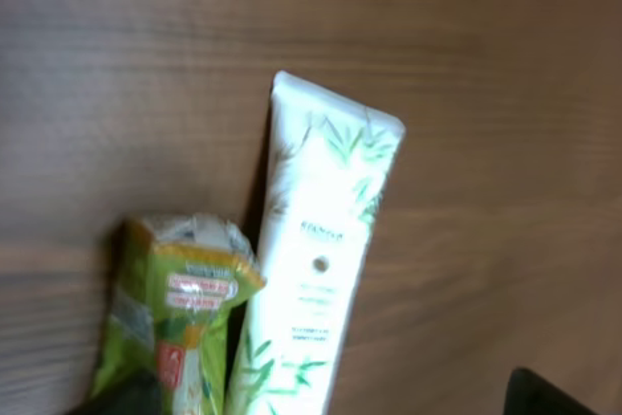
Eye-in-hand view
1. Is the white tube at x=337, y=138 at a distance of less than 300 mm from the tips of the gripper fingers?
yes
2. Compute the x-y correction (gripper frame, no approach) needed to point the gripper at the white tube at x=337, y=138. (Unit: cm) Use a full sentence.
The in-plane displacement from the gripper axis to the white tube at x=337, y=138 amounts to 0.6 cm right and 2.4 cm up.
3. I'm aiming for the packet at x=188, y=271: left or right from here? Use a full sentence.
To grasp the packet at x=188, y=271, the jaws have to slide left.
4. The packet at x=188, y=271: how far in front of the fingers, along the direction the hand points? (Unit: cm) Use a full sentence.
The axial distance from the jaws to the packet at x=188, y=271 is 5.7 cm.
